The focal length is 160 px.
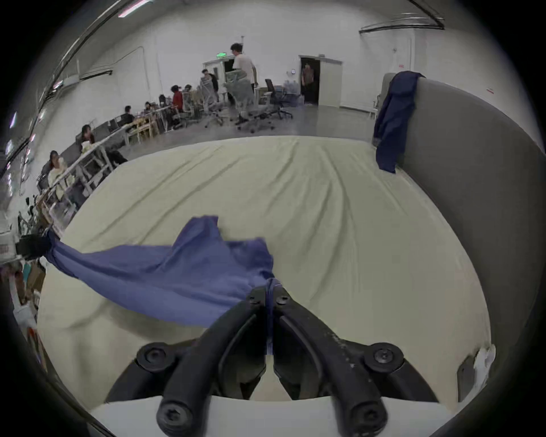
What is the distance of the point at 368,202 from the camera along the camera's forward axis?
459 millimetres

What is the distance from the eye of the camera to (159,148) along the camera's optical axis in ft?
8.516

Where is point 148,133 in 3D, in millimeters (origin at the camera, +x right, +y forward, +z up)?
(-3675, 3381, 2536)

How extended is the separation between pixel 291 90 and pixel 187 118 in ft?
12.498

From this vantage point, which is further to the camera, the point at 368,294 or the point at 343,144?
the point at 343,144

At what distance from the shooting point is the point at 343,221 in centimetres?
40.9

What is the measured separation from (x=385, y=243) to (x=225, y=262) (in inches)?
15.37

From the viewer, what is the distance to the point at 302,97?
444.4cm

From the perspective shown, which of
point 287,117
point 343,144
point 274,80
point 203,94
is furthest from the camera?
point 274,80

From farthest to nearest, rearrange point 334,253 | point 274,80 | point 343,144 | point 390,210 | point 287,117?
point 274,80
point 287,117
point 343,144
point 390,210
point 334,253

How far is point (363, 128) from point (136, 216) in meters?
4.454

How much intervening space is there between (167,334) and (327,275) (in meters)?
0.350

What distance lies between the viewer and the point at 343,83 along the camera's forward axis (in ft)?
14.868

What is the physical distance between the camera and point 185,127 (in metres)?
3.482

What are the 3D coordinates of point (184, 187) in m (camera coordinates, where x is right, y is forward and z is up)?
(-0.334, 0.541, 0.119)

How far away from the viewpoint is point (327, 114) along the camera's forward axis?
13.337 ft

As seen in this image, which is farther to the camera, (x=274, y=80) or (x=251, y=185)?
(x=274, y=80)

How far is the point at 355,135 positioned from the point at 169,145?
3673 mm

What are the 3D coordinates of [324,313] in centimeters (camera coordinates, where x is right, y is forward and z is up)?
(9.5, 25.6, -17.4)

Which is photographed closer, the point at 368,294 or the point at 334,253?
the point at 368,294

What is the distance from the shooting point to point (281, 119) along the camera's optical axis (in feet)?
10.713

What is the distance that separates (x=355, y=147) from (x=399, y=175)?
0.319 meters

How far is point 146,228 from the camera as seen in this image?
40.4cm
